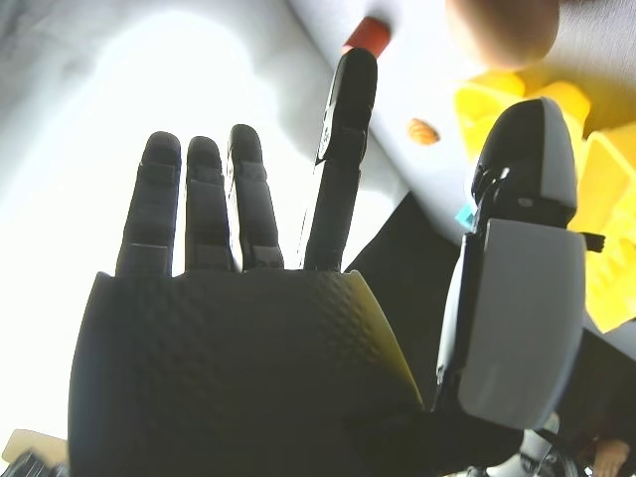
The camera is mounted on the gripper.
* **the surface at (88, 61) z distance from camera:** 26 cm
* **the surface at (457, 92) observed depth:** 21 cm
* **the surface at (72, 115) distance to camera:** 27 cm
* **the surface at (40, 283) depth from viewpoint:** 31 cm
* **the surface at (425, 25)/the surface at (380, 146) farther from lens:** The surface at (380, 146)
